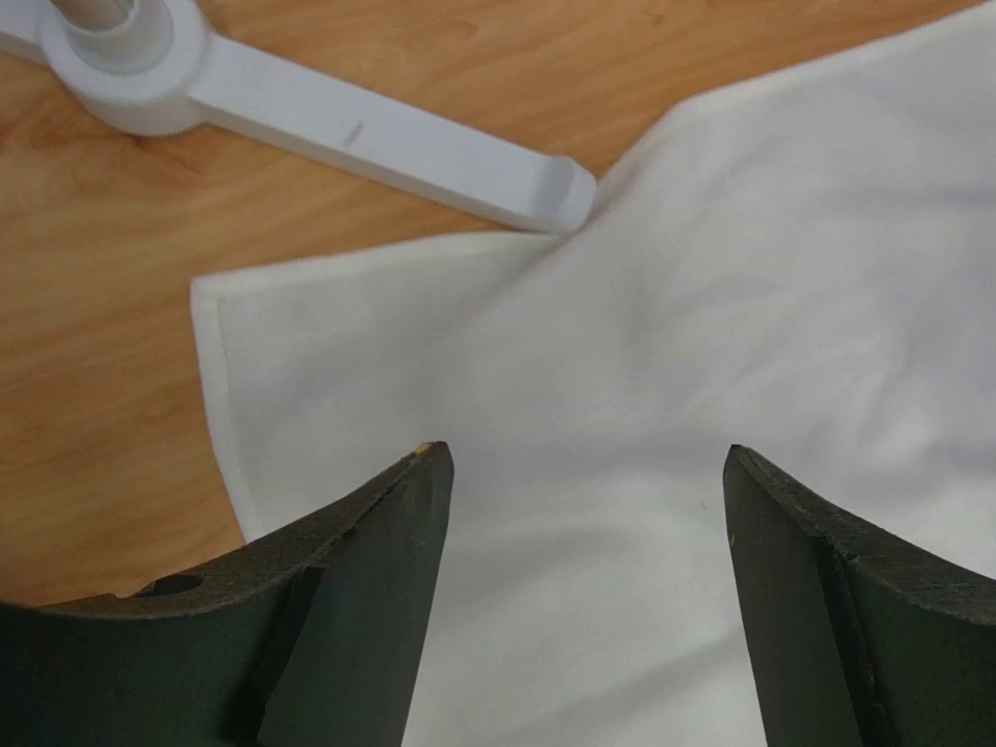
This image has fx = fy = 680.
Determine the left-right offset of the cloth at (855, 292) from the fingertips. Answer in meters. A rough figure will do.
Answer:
0.13m to the right
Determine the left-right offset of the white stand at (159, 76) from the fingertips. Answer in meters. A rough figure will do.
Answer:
0.16m to the left
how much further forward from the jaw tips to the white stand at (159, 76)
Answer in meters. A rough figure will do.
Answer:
0.17m
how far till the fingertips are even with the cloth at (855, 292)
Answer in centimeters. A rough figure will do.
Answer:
16cm
